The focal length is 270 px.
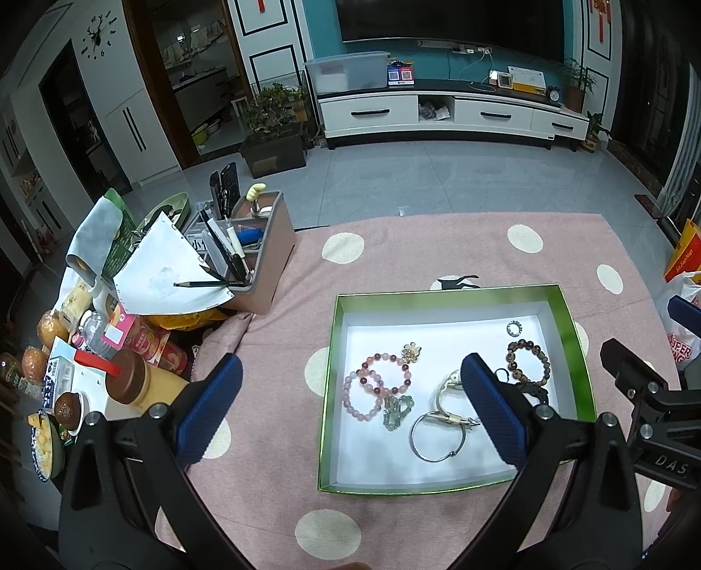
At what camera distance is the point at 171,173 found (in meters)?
2.052

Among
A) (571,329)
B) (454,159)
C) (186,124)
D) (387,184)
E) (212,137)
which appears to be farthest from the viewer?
(212,137)

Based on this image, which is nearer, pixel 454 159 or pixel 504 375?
pixel 504 375

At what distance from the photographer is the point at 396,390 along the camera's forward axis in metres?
0.284

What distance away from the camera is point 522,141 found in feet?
4.841

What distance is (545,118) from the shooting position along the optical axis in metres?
1.254

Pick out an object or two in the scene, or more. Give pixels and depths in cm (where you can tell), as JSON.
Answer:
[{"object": "silver bangle", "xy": [436, 437]}, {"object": "desk caddy", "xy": [262, 249], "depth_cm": 35.5}, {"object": "green pendant", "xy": [396, 409], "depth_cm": 26.9}, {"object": "gold flower brooch", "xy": [412, 350], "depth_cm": 30.4}]

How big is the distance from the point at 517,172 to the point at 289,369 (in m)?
1.635

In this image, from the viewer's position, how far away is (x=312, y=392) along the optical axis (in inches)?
11.82

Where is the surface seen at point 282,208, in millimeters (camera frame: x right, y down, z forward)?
(-107, -109, 404)

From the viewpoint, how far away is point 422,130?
1524mm

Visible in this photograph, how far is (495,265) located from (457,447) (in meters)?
0.273

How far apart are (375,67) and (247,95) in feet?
3.154

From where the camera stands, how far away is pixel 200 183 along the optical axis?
1719 millimetres

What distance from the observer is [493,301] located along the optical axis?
28.6 centimetres

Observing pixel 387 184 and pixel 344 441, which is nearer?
pixel 344 441

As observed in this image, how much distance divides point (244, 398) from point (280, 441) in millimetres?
75

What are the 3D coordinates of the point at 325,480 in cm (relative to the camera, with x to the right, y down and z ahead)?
(-2.2, 17.9, 18.9)
